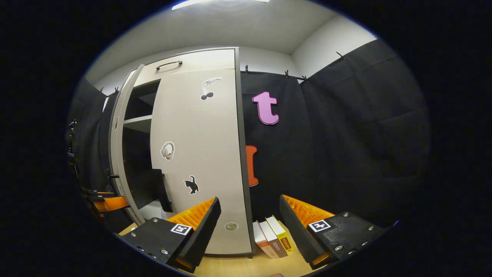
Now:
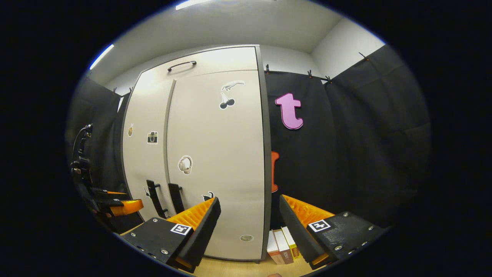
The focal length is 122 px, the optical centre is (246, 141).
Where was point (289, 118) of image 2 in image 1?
[265, 114]
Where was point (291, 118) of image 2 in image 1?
[267, 114]
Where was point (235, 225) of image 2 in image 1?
hidden
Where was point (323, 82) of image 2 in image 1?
[299, 81]
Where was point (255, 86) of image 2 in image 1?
[231, 82]
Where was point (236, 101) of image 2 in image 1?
[215, 94]
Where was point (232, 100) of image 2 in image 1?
[211, 93]
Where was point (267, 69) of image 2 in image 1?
[246, 69]
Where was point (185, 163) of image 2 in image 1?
[167, 149]
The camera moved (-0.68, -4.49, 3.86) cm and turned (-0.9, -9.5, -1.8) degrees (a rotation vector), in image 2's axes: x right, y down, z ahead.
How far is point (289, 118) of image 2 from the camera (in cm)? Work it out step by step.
Match in image 1: (265, 114)
Lens distortion: small
Corrected for the turn = (265, 114) rotated by (0.9, 9.5, 1.8) degrees = (288, 112)
Parallax in y = 112 - 118 = -6 px, too small to triangulate
Depth by eye ≈ 74.7 cm
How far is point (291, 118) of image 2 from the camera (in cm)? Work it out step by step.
Match in image 1: (267, 114)
Lens distortion: small
Corrected for the turn = (267, 114) rotated by (0.9, 9.5, 1.8) degrees = (290, 112)
Parallax in y = 112 - 118 = -6 px, too small to triangulate
Depth by eye ≈ 74.7 cm
